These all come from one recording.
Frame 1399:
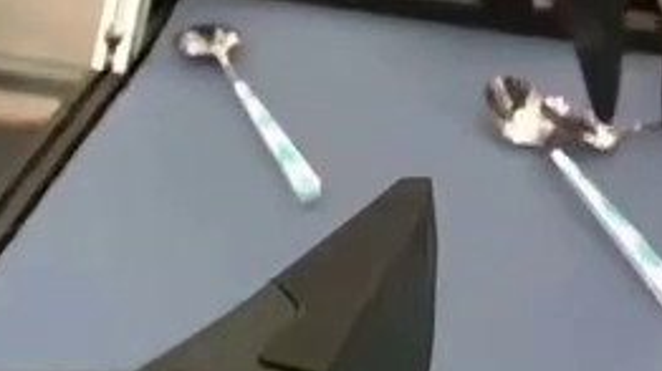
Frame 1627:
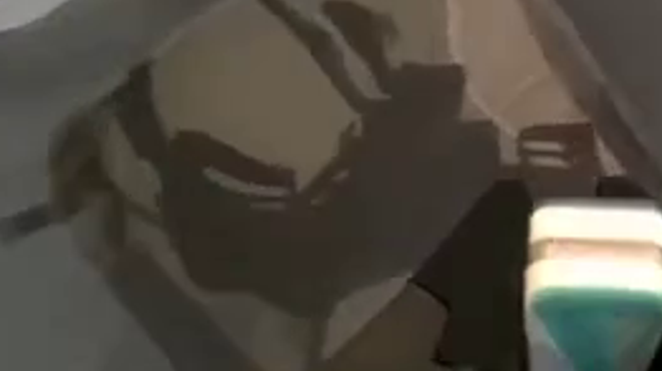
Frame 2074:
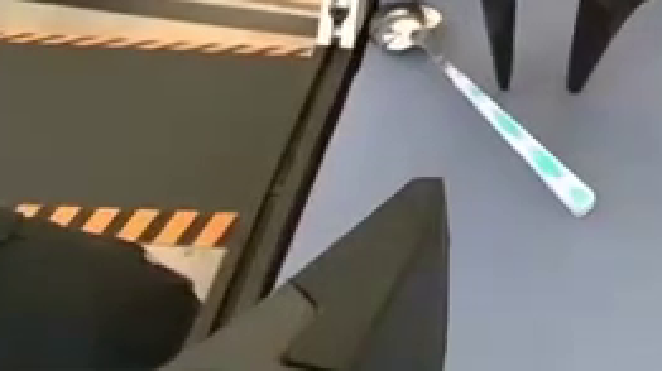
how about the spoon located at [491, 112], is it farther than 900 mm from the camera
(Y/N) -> N.
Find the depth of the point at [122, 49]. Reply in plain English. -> Looks like 1715 mm.
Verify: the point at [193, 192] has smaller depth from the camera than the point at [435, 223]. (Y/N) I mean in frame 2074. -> N.
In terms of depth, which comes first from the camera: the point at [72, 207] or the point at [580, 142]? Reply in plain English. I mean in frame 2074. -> The nearer one is the point at [580, 142].
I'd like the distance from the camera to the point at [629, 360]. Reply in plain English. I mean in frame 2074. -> Roughly 299 mm.
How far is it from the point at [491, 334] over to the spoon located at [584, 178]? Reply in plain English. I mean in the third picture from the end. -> 121 mm or so.
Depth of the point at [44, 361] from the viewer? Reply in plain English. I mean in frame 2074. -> The camera is 339 mm from the point at [44, 361].
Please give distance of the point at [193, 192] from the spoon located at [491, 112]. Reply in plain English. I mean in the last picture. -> Roughly 1090 mm.
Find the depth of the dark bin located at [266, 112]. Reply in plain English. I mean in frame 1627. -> The depth is 198 mm.
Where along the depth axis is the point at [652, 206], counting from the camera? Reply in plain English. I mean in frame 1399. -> Somewhere near 418 mm.
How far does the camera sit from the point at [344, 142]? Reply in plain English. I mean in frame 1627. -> About 197 mm from the camera.
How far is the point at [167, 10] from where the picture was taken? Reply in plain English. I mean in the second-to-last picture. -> Somewhere near 198 mm.
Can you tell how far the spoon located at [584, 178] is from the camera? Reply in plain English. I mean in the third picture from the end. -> Around 431 mm.
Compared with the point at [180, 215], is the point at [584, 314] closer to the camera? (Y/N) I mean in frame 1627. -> Y.
